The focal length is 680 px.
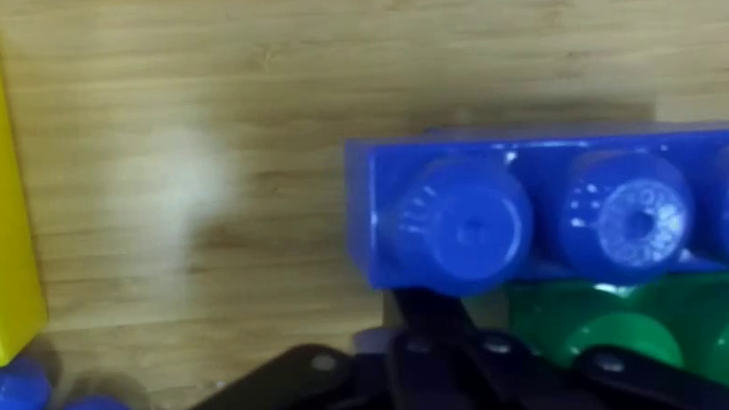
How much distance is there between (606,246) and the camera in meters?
0.14

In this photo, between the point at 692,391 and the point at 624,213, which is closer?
the point at 692,391

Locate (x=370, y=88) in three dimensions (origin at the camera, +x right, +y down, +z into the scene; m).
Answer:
(0.002, -0.036, 0.214)

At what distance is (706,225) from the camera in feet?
0.50

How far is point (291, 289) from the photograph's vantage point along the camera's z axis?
21.9 cm

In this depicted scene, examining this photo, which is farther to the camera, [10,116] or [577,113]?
[577,113]

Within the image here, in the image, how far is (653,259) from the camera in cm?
14.3

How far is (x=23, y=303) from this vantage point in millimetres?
191

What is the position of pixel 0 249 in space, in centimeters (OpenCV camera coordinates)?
(-10.1, 1.2, 17.9)

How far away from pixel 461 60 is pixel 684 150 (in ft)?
0.26

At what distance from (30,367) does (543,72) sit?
0.18m

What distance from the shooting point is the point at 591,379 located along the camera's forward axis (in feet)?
0.40

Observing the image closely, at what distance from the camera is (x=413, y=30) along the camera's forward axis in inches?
8.40

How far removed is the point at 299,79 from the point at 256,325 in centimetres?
8.0

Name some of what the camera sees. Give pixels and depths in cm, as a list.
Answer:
- green brick (687, 335): 16.8 cm

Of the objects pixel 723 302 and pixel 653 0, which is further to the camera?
pixel 653 0

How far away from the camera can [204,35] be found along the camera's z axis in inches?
8.01
